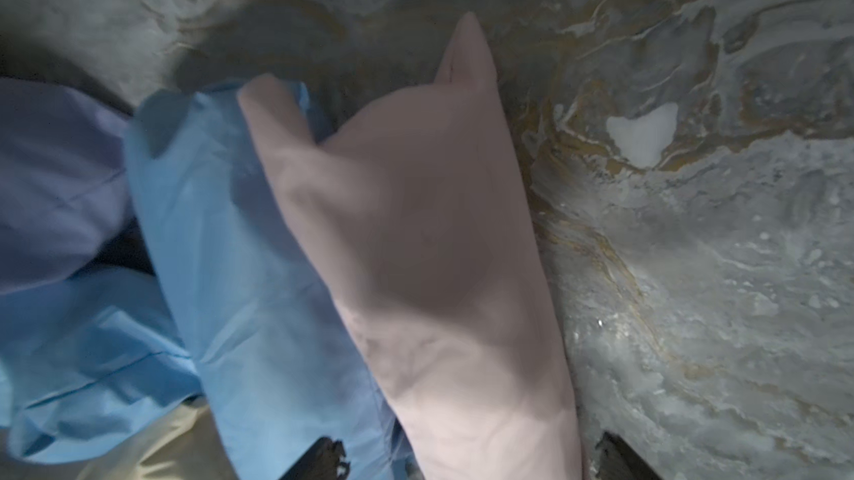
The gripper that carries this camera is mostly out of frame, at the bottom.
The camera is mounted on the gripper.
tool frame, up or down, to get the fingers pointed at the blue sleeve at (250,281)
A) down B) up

B) up

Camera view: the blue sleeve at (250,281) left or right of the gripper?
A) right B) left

B) left

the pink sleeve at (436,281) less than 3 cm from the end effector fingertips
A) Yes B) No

B) No

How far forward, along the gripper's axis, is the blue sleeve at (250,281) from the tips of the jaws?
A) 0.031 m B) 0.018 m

B) 0.018 m

